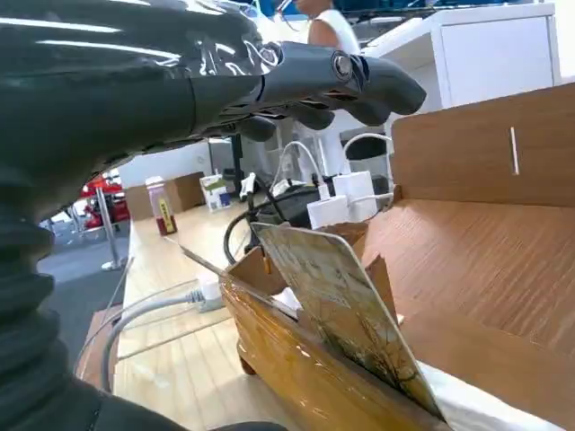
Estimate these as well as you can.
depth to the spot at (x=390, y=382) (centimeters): 10.7
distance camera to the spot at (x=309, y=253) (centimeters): 9.9
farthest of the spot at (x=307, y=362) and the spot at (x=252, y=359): spot at (x=252, y=359)
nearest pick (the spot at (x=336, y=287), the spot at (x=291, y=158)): spot at (x=336, y=287)
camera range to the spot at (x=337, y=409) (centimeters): 14.0
